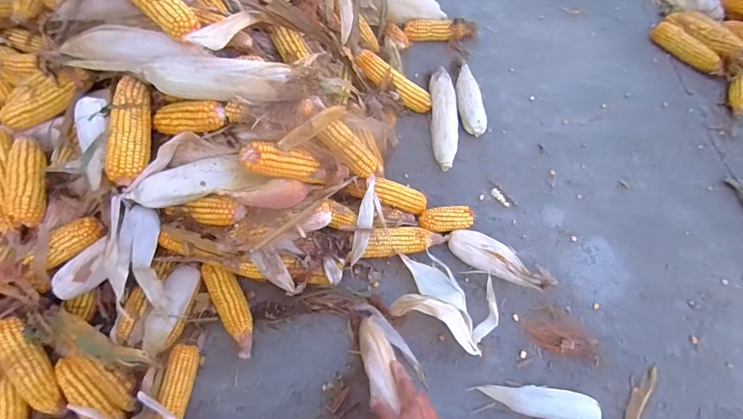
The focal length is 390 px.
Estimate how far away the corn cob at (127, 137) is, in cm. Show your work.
Opposite edges: (135, 77), (124, 186)
Physical size ~ 16.1 cm
Size in the image = sqrt((135 - 124)**2 + (186 - 77)**2) = 110 px
Distance from the camera = focal length * physical size / size in the image = 390 * 16.1 / 110 = 57.1 cm
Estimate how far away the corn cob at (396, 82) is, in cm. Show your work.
Opposite edges: (355, 55), (430, 109)
Physical size ~ 19.9 cm
Size in the image = sqrt((430 - 355)**2 + (109 - 55)**2) = 92 px
Distance from the camera = focal length * physical size / size in the image = 390 * 19.9 / 92 = 84.4 cm
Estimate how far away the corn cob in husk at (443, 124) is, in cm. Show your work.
Opposite edges: (442, 66), (446, 171)
Physical size ~ 23.5 cm
Size in the image = sqrt((446 - 442)**2 + (171 - 66)**2) = 105 px
Distance from the camera = focal length * physical size / size in the image = 390 * 23.5 / 105 = 87.3 cm
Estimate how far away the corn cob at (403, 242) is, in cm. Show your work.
Opposite edges: (368, 243), (444, 240)
Physical size ~ 14.3 cm
Size in the image = sqrt((444 - 368)**2 + (243 - 240)**2) = 76 px
Distance from the camera = focal length * physical size / size in the image = 390 * 14.3 / 76 = 73.4 cm
